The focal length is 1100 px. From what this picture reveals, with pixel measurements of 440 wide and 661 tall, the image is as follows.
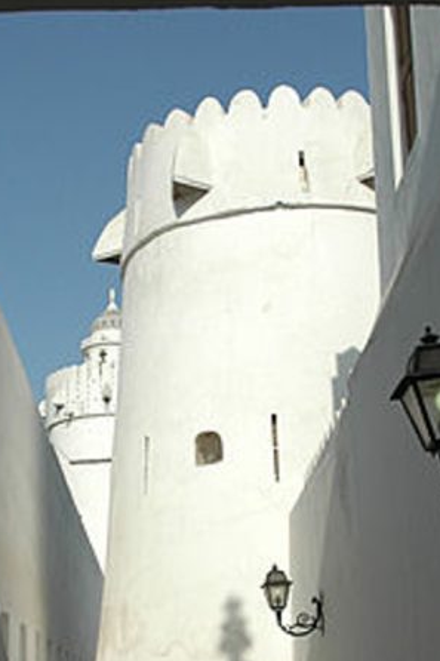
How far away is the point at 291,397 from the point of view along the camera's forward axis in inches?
565

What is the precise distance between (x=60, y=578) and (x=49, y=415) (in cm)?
1608

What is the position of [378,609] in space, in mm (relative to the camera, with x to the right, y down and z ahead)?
(1092, 1912, 7424)

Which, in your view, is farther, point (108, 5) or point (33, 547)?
point (33, 547)

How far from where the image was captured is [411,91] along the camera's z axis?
866 centimetres

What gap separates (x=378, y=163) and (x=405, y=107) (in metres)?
0.91

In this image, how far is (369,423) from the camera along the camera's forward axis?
7.73 metres

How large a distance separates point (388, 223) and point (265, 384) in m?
5.51

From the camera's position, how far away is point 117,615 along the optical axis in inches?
565

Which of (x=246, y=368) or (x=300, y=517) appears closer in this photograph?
(x=300, y=517)

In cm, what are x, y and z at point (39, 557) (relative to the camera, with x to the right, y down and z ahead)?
(-256, 322, 1523)

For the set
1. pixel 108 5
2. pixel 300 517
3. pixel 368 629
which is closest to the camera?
pixel 108 5

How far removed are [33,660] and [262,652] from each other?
3156mm

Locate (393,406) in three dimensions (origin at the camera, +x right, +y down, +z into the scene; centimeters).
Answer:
(108, 48, 694)

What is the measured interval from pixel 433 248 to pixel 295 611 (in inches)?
293

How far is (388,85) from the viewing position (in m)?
9.17

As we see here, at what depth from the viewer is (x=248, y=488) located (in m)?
13.9

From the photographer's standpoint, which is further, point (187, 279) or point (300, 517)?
point (187, 279)

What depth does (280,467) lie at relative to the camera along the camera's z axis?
14.0 metres

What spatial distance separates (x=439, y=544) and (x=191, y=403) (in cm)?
890

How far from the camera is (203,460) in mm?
14445

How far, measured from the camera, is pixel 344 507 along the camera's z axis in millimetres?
8858

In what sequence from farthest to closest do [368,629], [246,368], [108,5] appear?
[246,368], [368,629], [108,5]
